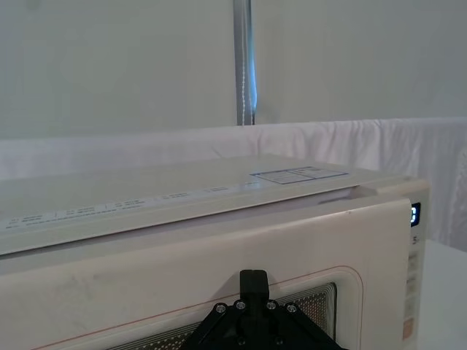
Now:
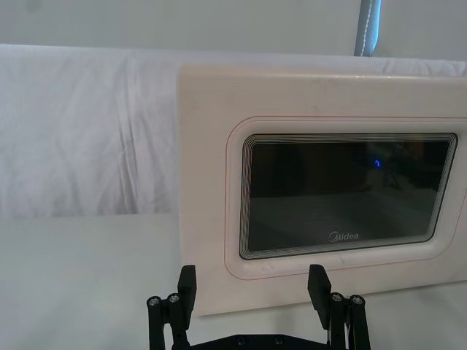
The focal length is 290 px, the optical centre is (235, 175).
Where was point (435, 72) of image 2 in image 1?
[309, 135]
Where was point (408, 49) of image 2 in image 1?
[287, 105]
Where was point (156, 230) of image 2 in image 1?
out of view
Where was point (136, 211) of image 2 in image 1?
out of view
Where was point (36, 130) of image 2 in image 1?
out of view
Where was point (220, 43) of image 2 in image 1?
[84, 114]
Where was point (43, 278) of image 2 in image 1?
out of view
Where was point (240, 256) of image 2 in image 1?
out of view
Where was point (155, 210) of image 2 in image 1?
out of view
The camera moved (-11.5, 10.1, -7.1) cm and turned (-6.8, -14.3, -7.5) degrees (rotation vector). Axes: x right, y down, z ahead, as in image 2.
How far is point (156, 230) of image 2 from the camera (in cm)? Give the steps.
Same point in image 1: out of view, so can't triangulate
Estimated depth ≈ 49.5 cm
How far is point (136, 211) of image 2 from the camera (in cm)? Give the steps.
Same point in image 1: out of view, so can't triangulate
Estimated depth ≈ 63.0 cm
